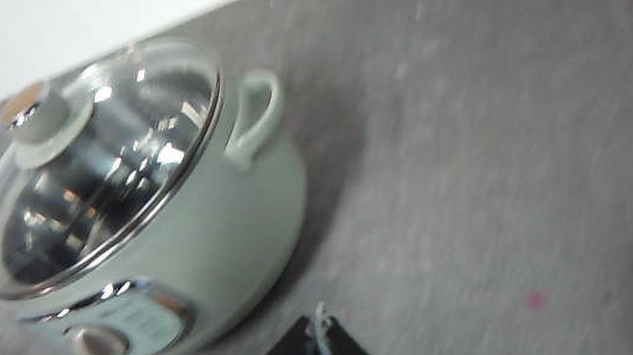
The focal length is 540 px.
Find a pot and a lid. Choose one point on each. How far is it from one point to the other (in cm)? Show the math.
Pot: at (137, 215), depth ≈ 32.2 cm
Lid: at (102, 146), depth ≈ 43.9 cm
Difference across the image ≈ 8.9 cm
Depth difference = 43.9 − 32.2 = 11.7 cm
Distance = √(difference across the image² + depth difference²) = √(8.9² + 11.7²) = 14.7 cm
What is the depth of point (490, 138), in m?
0.403
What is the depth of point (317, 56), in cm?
57.6
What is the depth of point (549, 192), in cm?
35.5
